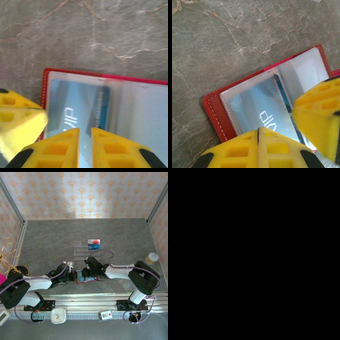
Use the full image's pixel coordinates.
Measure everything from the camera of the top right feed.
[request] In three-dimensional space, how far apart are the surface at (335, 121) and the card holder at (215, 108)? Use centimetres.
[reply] about 8 centimeters
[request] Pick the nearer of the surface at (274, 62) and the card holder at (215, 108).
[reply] the card holder at (215, 108)
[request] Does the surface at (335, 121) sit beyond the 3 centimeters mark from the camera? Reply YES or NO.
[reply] YES
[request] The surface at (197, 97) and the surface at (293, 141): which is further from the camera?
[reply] the surface at (197, 97)
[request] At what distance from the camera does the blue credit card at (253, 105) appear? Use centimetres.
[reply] about 11 centimeters
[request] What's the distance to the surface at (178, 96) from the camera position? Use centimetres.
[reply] about 9 centimeters
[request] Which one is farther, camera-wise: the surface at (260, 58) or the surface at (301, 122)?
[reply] the surface at (260, 58)
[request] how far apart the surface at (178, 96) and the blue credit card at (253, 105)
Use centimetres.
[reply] about 5 centimeters
